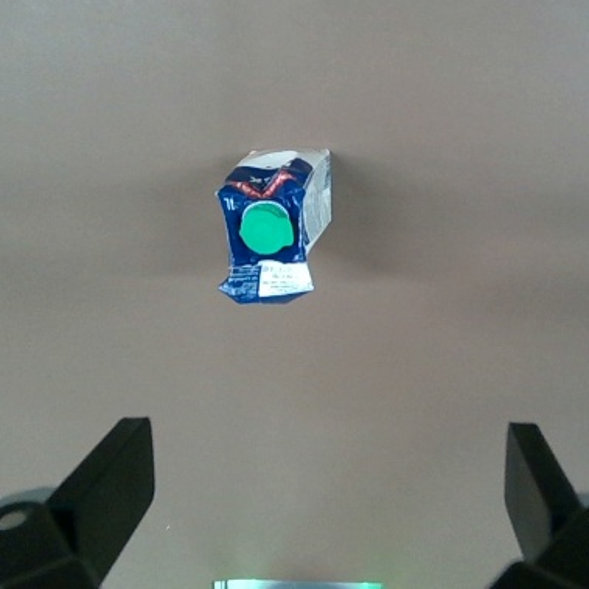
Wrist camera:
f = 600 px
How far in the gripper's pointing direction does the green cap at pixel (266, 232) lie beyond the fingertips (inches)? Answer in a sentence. The approach depth from the fingertips to the green cap at pixel (266, 232) is about 8.8 inches.
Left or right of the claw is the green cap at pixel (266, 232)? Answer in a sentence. To center on the green cap at pixel (266, 232), the arm must translate left.
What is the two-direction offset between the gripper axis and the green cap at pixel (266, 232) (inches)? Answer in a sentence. Aligning the claw with the green cap at pixel (266, 232) in the tool frame takes 2.2 inches to the left and 1.0 inches up.
